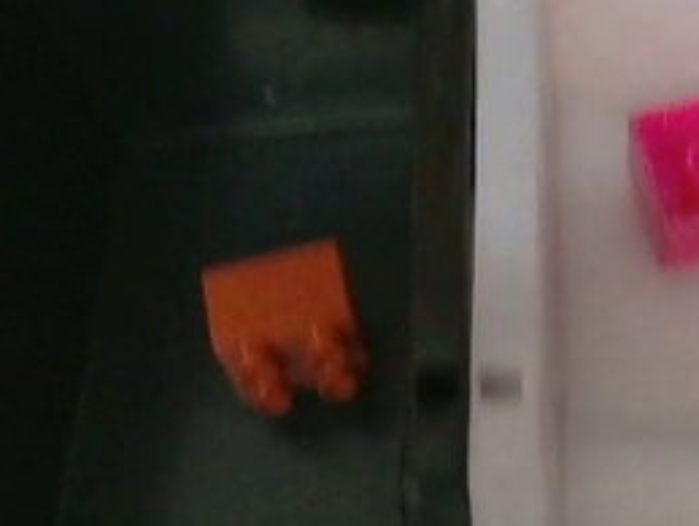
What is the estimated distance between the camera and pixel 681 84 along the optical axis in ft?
0.878

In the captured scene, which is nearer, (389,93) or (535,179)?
(535,179)

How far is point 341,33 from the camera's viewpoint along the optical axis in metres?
0.263

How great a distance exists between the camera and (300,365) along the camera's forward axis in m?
0.242

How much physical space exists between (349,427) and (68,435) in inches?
2.85

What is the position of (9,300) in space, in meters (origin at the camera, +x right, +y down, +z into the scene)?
(-0.079, 0.009, 0.243)

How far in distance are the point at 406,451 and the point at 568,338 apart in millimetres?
95

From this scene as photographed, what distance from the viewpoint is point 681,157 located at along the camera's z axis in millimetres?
245

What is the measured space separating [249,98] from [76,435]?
100 mm

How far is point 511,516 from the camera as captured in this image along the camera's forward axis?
0.160m

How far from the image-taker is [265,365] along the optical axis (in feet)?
0.776

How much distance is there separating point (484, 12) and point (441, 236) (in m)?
0.048

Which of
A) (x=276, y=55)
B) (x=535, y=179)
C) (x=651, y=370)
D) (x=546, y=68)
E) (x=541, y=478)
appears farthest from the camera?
(x=276, y=55)

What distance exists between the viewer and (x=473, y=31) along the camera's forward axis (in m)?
0.203

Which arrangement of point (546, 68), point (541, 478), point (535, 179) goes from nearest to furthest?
point (541, 478), point (535, 179), point (546, 68)

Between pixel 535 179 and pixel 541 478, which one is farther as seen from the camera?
pixel 535 179

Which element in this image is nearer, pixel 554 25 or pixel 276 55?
pixel 554 25

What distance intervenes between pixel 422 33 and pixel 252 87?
88 mm

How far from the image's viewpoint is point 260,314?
0.234 m

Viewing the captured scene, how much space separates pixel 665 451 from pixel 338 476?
7.2cm

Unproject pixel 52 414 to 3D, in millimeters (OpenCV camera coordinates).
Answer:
(-73, 37, 257)

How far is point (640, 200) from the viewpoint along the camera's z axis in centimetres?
25.8

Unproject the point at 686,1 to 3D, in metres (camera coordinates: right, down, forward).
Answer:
(0.075, -0.058, 0.248)
